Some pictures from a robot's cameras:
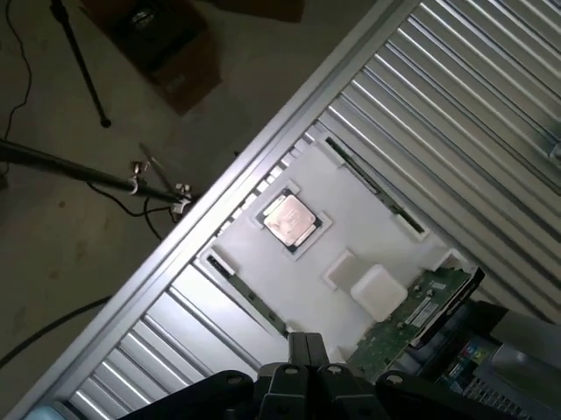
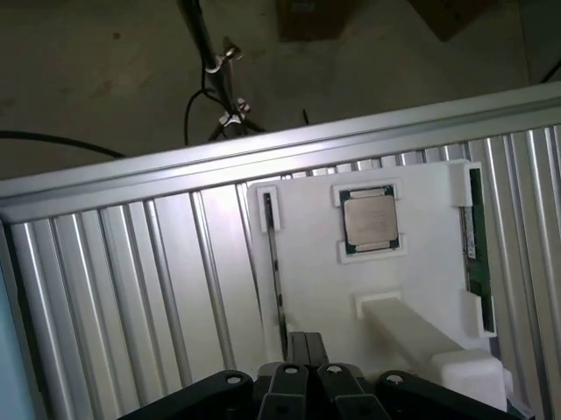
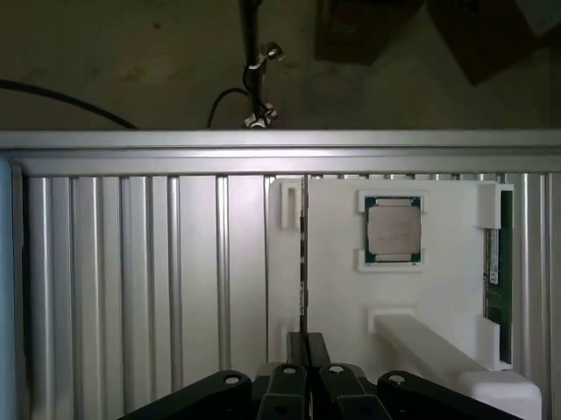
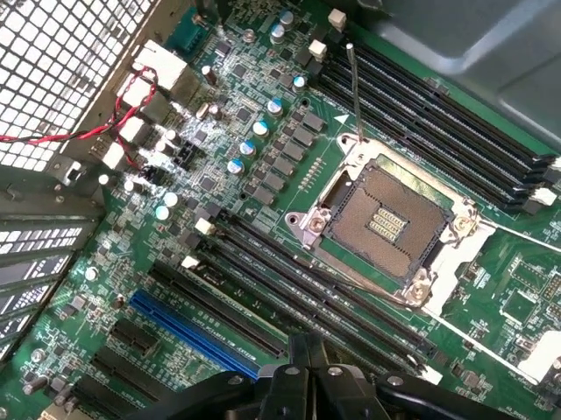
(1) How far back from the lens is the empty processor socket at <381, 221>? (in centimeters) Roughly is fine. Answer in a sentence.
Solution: The depth at the empty processor socket at <381, 221> is 20 centimeters.
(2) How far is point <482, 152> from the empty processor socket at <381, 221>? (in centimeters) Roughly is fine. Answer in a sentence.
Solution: From point <482, 152> to the empty processor socket at <381, 221> it is 7 centimeters.
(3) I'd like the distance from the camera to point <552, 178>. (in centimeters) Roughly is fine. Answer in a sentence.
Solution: From the lens, point <552, 178> is about 18 centimeters away.
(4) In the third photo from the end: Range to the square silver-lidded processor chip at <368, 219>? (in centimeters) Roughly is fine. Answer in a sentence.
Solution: The square silver-lidded processor chip at <368, 219> has a depth from the camera of 28 centimeters.
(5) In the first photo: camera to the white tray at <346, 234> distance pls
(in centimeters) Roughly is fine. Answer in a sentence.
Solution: The depth of the white tray at <346, 234> is 36 centimeters.
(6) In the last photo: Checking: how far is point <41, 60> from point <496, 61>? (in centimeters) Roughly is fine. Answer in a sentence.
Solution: The distance separating point <41, 60> and point <496, 61> is roughly 21 centimeters.
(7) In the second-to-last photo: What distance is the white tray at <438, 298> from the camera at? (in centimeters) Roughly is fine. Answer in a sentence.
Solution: Judging by eye, the white tray at <438, 298> is 29 centimeters from the camera.
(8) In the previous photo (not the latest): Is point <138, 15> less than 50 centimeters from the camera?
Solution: nope
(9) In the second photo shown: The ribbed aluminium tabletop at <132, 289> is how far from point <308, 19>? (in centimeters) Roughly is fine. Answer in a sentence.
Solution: From point <308, 19> to the ribbed aluminium tabletop at <132, 289> it is 98 centimeters.
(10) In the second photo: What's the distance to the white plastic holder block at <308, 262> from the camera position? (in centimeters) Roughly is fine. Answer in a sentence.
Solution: In camera coordinates, the white plastic holder block at <308, 262> has a depth of 29 centimeters.
